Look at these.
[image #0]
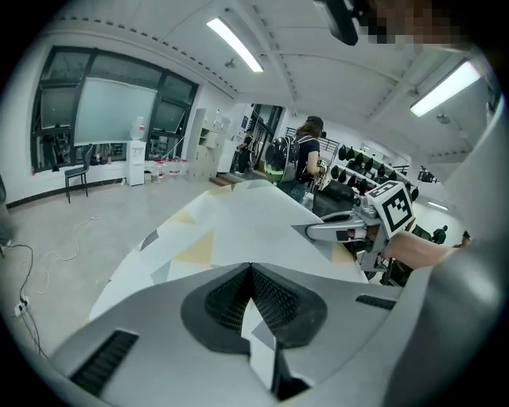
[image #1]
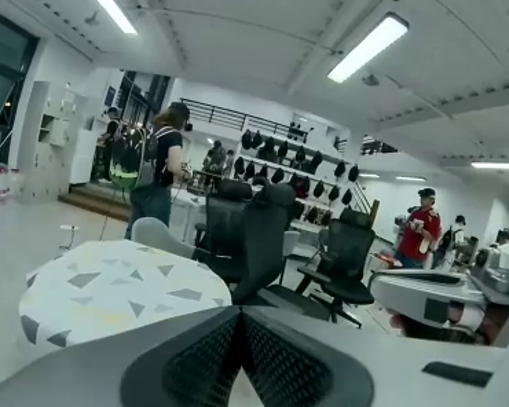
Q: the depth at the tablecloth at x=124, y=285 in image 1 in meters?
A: 0.58
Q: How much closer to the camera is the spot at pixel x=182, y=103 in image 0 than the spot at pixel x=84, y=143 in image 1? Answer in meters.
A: 0.81
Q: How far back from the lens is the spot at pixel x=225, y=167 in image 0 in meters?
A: 3.71
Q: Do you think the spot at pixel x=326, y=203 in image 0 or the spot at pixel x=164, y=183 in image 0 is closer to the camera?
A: spot at pixel x=326, y=203 in image 0
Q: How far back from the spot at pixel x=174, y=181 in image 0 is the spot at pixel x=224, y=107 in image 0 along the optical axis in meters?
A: 0.46
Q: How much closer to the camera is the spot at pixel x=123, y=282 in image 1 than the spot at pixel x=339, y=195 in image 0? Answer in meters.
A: 0.58
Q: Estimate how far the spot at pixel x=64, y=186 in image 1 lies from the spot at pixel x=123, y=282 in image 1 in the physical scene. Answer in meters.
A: 3.65
